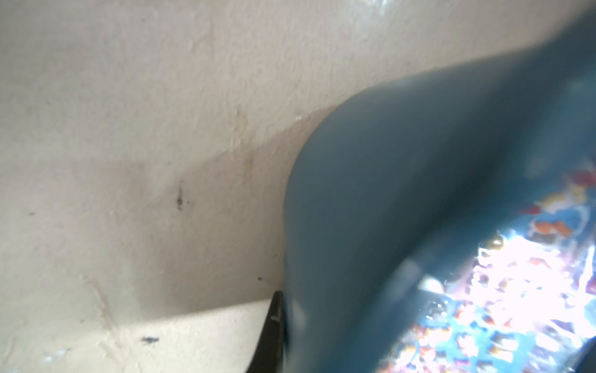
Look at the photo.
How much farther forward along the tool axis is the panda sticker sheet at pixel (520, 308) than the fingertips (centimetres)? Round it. approximately 1 cm
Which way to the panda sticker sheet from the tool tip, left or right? right
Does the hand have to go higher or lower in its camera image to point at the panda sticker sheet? down
